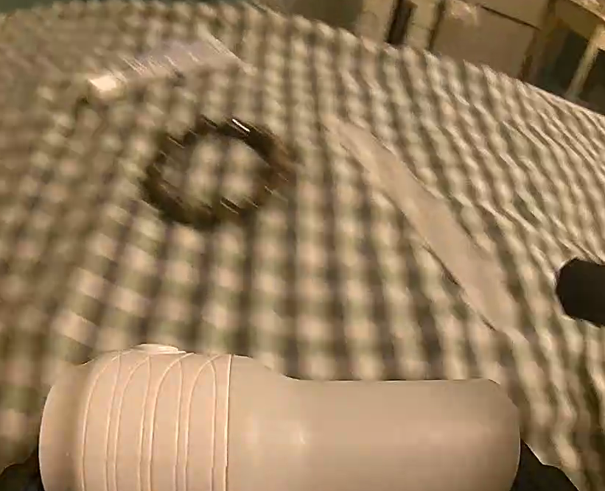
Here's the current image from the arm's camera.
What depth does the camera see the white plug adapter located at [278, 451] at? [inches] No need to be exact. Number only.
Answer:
3
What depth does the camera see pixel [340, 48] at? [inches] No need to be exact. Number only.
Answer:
13
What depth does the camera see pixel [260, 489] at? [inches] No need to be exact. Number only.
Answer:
3
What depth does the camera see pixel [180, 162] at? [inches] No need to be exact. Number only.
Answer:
9
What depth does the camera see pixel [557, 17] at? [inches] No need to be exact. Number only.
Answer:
60
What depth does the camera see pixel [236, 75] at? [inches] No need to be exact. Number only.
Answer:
11
